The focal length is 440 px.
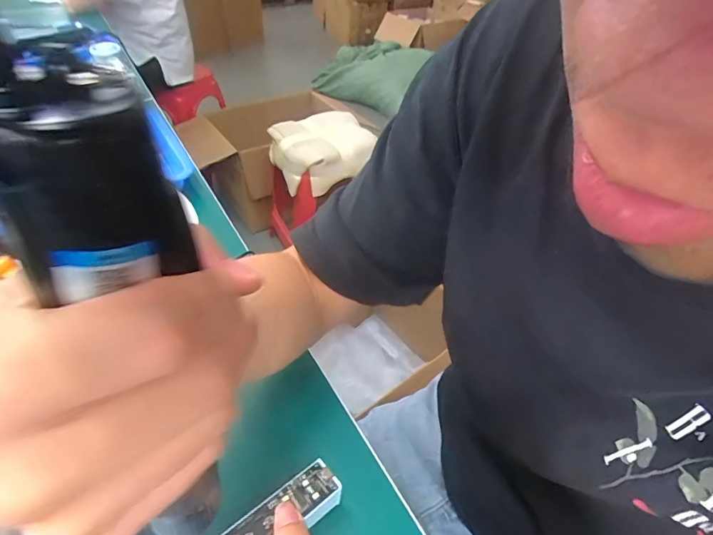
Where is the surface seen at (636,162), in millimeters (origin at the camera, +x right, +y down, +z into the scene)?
(54, -20, 85)

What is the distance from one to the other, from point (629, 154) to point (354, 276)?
248mm

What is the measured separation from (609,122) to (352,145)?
1401 millimetres

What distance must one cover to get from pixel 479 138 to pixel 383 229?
0.088m

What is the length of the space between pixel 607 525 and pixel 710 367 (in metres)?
0.169

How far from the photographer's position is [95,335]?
0.314 ft

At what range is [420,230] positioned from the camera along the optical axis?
0.311 meters

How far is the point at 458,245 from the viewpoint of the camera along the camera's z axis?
0.314 m

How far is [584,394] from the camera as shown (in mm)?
286

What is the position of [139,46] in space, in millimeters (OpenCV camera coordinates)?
(-706, -718, 1426)

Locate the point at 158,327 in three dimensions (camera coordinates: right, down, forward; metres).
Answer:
(-0.045, 0.013, 0.099)

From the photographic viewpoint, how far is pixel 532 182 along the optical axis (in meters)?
0.265

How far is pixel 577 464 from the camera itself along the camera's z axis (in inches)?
12.15

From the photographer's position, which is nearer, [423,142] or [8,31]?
[423,142]

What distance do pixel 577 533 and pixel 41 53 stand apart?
1.290 m

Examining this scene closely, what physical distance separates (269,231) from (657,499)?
158.8cm

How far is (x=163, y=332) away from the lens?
9.9 centimetres

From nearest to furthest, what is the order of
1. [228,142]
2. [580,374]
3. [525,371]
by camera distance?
[580,374] < [525,371] < [228,142]

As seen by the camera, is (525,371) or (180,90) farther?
(180,90)

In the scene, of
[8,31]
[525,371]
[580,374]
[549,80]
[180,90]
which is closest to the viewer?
[549,80]

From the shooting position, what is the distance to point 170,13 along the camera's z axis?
5.044ft

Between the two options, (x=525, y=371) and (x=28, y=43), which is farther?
(x=28, y=43)

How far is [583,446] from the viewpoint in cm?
29.9
